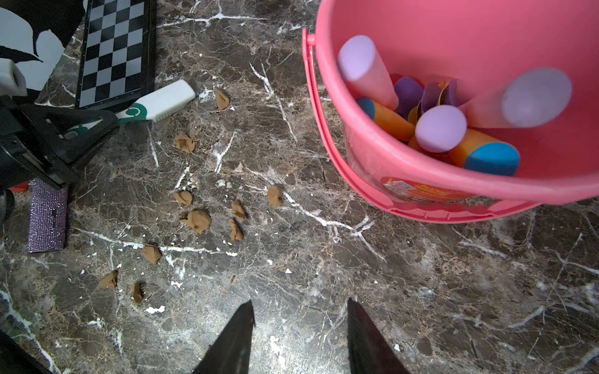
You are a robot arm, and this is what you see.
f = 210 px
Which one is deeper in the image, the point at (x=445, y=136) or the point at (x=341, y=275)?
Options: the point at (x=341, y=275) | the point at (x=445, y=136)
the point at (x=341, y=275)
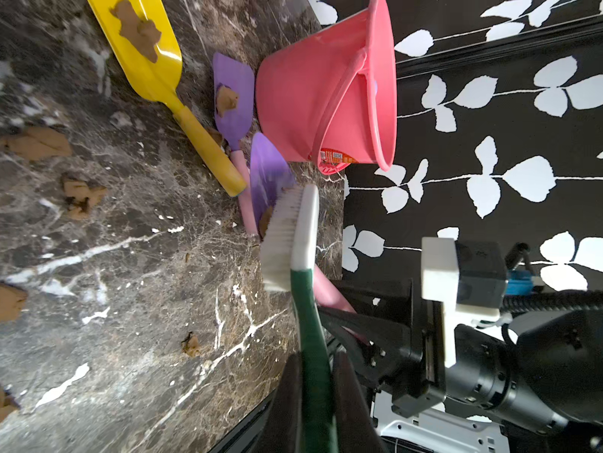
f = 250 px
Which one is deeper in the image, the point at (x=182, y=73) or the point at (x=39, y=339)?
Options: the point at (x=39, y=339) | the point at (x=182, y=73)
the point at (x=182, y=73)
